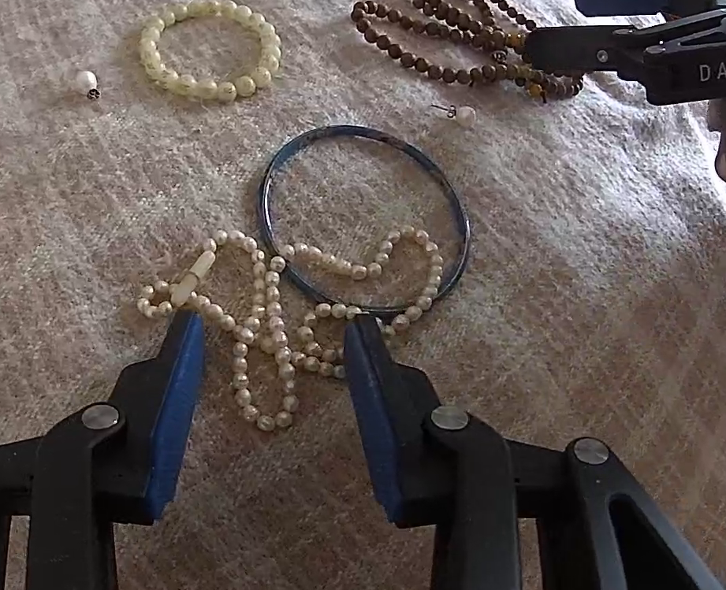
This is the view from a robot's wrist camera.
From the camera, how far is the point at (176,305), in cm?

About 12.4 cm from the camera.

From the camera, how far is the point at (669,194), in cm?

About 20.8 cm from the camera.

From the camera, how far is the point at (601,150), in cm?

About 20.4 cm from the camera.

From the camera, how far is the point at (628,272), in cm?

About 17.6 cm from the camera.

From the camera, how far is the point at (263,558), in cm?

About 10.6 cm from the camera.

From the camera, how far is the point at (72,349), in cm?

About 11.1 cm from the camera.

